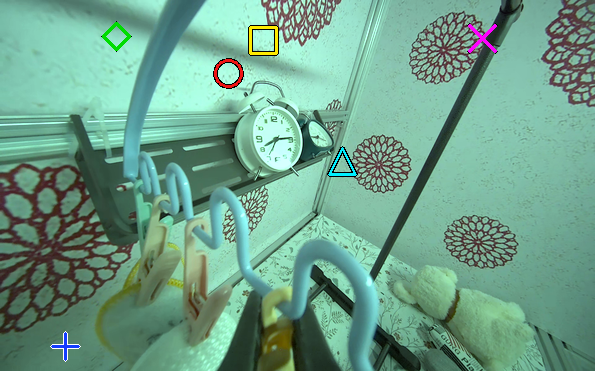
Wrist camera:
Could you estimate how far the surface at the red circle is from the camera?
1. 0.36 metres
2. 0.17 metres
1
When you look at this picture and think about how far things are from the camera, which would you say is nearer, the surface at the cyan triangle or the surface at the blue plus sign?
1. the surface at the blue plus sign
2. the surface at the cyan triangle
1
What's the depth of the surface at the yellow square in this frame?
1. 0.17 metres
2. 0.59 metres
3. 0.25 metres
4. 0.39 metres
4
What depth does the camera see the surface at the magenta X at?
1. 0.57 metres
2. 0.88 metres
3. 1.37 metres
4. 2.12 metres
1
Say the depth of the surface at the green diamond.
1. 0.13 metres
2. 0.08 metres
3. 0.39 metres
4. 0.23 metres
4
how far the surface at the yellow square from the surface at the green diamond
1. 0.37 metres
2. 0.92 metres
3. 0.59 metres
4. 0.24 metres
4
